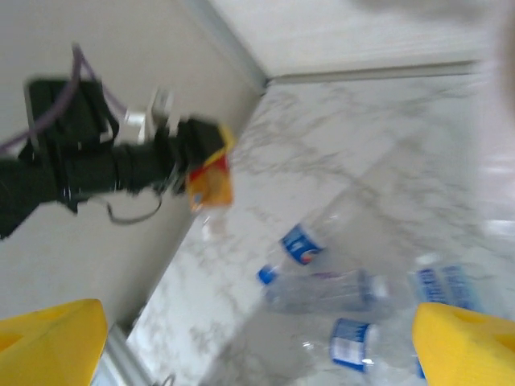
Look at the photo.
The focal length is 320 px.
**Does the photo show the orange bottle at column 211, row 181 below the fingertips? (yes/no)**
No.

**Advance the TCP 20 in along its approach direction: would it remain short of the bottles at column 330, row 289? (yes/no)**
no

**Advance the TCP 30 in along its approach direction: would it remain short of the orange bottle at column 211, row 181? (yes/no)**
no

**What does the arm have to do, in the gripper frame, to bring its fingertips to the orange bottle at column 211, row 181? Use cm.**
It's 6.3 cm left, 8.0 cm down and 30.5 cm forward in the gripper's frame.

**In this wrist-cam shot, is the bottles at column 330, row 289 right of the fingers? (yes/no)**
yes

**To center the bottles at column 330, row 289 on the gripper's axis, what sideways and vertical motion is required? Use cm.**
In the gripper's frame, pointing the fingers straight at the bottles at column 330, row 289 calls for a shift of 9.6 cm right and 22.4 cm down.

